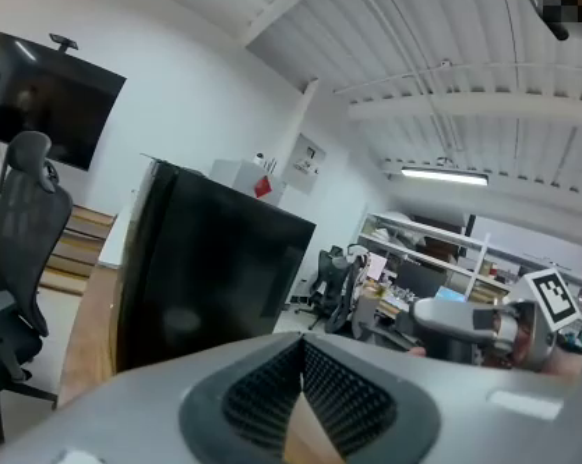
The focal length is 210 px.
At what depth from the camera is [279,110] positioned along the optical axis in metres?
2.180

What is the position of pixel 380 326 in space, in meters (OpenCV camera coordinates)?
(1.315, 1.413, 2.811)

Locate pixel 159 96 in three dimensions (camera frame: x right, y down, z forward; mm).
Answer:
(-1145, -1173, 1489)

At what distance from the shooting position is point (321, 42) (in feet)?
5.314

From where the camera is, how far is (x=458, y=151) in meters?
2.220

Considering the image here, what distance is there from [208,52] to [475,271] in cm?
379.8

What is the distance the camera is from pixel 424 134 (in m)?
2.338

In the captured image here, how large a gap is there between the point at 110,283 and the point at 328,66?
2596mm

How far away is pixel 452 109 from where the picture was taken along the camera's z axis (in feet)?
4.901

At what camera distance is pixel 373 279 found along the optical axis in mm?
2856

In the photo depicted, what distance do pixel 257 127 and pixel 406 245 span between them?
12.316ft

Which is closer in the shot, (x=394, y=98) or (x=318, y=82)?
(x=394, y=98)

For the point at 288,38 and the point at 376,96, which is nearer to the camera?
the point at 288,38

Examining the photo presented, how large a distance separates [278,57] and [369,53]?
1.028 metres

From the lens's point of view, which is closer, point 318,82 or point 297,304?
point 318,82

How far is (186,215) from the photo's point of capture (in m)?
0.328

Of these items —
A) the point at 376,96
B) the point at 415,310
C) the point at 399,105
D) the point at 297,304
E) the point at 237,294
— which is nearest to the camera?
the point at 415,310

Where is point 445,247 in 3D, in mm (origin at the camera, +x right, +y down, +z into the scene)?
(3532, 348, 4134)

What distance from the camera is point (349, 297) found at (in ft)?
5.282

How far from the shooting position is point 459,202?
2.960m

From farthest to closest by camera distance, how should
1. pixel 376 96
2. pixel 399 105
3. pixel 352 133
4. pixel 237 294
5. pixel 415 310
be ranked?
1. pixel 352 133
2. pixel 376 96
3. pixel 399 105
4. pixel 237 294
5. pixel 415 310

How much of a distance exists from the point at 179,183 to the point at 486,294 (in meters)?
3.128

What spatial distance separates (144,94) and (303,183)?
1.828m
